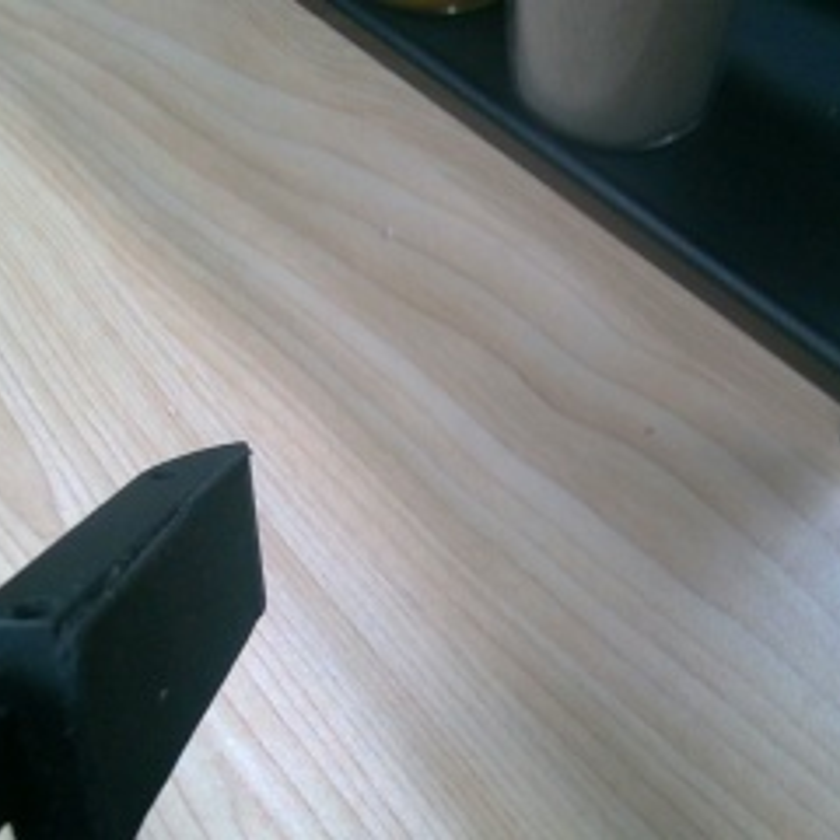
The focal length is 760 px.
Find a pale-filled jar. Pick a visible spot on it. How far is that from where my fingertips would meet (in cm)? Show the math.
Where the fingertips would meet: at (577, 464), depth ≈ 11.2 cm
Pale-filled jar: at (621, 61), depth ≈ 20.2 cm
Ahead = object depth − fingertip depth = 20.2 − 11.2 = 9.0 cm
Right of the fingertips ≈ 1.9 cm
Down from the fingertips ≈ -10.2 cm
Total distance = √(ahead² + right² + down²) = √(9.0² + 1.9² + (-10.2)²) = 13.7 cm
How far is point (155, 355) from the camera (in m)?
0.20
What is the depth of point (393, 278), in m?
0.21
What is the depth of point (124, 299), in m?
0.21
